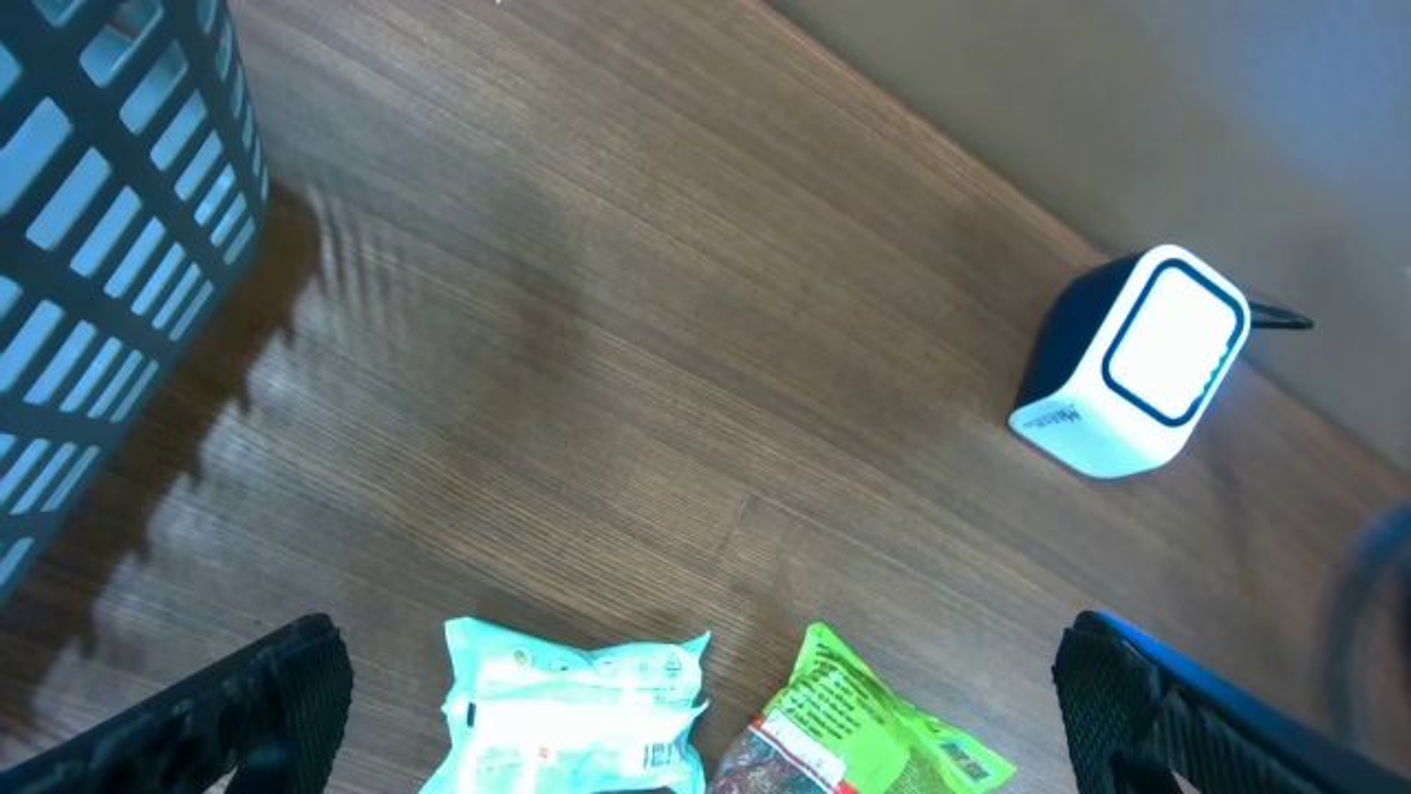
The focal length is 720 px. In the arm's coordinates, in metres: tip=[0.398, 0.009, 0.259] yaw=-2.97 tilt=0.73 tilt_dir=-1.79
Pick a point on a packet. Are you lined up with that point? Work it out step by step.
Packet: pixel (569, 717)
Spot straight below the gripper: (526, 575)
Error right in the image: about 0.018 m
Error up in the image: about -0.060 m
Image right, in the arm's axes = (cos(yaw), sin(yaw)) = (cos(-2.97), sin(-2.97)) = (-0.985, -0.171)
Image up, in the arm's axes = (-sin(yaw), cos(yaw)) = (0.171, -0.985)
Move = error right * image right + error up * image up = 0.018 * (-0.985, -0.171) + (-0.060) * (0.171, -0.985) = (-0.028, 0.056) m
Goal = tip + move = (0.398, 0.009) + (-0.028, 0.056) = (0.370, 0.065) m
Distance to move = sqrt((-0.028)^2 + 0.056^2) = 0.063 m
Lined up (within 0.02 m)? 0.063 >= 0.02, so no
